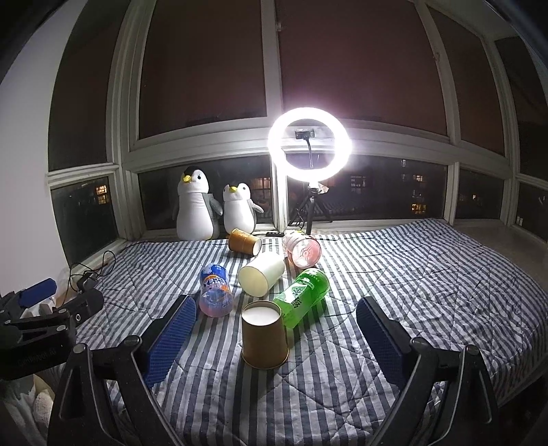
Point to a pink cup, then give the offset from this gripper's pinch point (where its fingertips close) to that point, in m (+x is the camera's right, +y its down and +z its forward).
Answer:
(303,252), offset (0.070, 0.002, 0.407)

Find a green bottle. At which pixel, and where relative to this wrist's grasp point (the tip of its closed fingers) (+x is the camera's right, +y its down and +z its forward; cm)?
(303,296), offset (4.8, 6.5, 22.7)

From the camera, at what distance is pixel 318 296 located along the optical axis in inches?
14.95

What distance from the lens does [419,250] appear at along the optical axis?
571 millimetres

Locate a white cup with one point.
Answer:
(261, 275)

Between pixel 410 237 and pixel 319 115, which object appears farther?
pixel 410 237

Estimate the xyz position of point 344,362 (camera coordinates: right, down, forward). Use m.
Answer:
(0.104, 0.188, 0.267)

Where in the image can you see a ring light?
[309,143]

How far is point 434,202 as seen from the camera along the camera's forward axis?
2.852ft

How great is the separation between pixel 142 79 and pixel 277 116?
27.84 inches

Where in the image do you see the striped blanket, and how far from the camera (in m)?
(394, 268), 0.505 m

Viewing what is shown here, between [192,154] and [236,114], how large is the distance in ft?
0.789

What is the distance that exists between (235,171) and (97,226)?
2.245 feet

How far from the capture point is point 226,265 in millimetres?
591

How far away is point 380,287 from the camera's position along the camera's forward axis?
43.9cm

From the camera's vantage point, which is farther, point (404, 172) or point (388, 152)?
point (404, 172)

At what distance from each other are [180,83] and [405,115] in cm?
101.6

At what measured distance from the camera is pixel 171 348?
8.2 centimetres

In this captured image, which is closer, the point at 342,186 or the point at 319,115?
the point at 319,115

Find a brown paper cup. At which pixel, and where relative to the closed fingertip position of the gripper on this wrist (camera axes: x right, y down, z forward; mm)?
(263,336), offset (-16, 91, 123)

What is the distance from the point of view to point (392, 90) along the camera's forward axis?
67.1cm

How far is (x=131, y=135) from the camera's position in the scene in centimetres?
72.3

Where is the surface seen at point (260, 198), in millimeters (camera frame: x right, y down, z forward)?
(-64, -167, 887)
